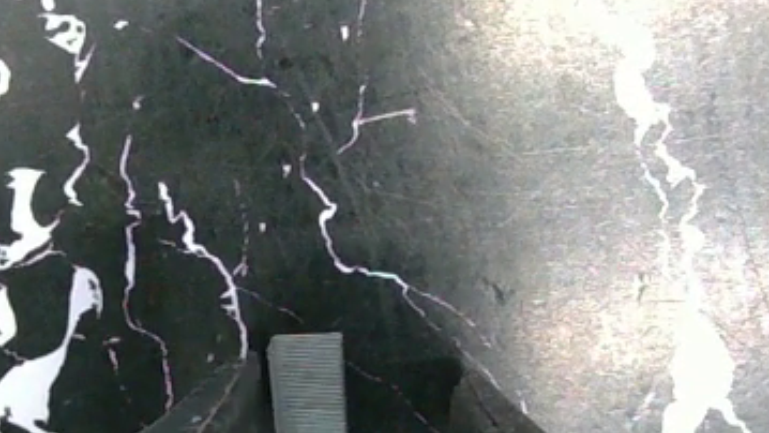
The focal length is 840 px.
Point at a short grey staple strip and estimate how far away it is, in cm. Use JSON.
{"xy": [309, 408], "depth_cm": 15.2}
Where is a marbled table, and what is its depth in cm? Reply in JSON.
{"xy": [720, 189], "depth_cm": 14.2}
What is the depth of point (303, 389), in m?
0.151
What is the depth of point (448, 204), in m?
0.144
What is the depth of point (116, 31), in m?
0.138
